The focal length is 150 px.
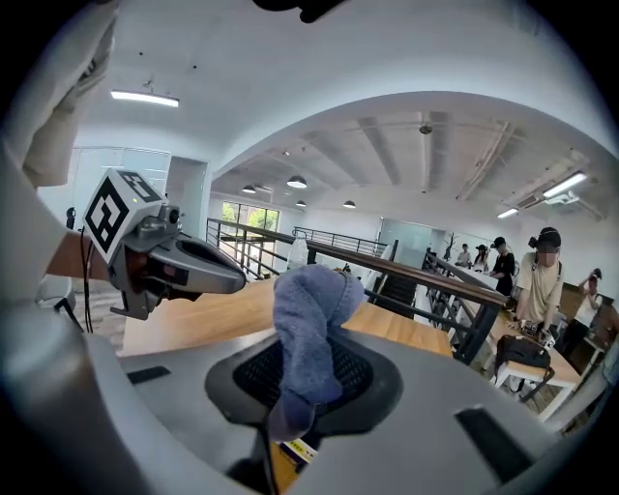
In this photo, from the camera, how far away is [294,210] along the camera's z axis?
23.872ft

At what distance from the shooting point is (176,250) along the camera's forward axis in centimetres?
12.1

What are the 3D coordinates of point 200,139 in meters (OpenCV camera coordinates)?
(-2.481, -2.591, 2.381)

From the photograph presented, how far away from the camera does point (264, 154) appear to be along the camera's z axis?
13.502ft

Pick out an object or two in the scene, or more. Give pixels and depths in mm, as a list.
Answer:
- cloth (311, 309): 90 mm

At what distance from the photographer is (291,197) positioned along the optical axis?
6.902 meters

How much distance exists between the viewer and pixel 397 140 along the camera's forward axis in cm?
274.4

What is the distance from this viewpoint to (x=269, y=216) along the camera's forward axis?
6.873 m

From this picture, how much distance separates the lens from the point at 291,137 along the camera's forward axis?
4.733ft

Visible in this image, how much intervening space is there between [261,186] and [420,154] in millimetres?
5800

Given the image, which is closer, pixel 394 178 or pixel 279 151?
pixel 279 151

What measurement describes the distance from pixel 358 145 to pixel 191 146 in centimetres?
409.6

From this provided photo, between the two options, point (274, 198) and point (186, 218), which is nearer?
point (186, 218)

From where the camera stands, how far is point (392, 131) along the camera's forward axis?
249.3 centimetres

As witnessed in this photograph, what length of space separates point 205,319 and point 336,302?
21.24 inches

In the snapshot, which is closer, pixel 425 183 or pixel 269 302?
pixel 269 302

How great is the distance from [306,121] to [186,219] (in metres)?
3.876

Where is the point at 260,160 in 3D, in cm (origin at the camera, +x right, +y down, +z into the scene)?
(-173.1, -331.9, 456.8)
